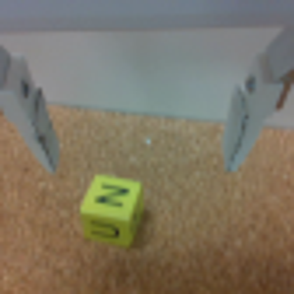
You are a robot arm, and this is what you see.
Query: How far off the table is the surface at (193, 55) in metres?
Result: 0.063 m
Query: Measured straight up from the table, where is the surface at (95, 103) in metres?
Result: 0.000 m
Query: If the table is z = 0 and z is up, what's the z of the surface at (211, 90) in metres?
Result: 0.030 m
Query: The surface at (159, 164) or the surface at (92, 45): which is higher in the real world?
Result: the surface at (92, 45)
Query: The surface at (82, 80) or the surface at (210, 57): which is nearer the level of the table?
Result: the surface at (82, 80)
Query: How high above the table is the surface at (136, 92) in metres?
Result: 0.020 m
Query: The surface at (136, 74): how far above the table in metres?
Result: 0.039 m
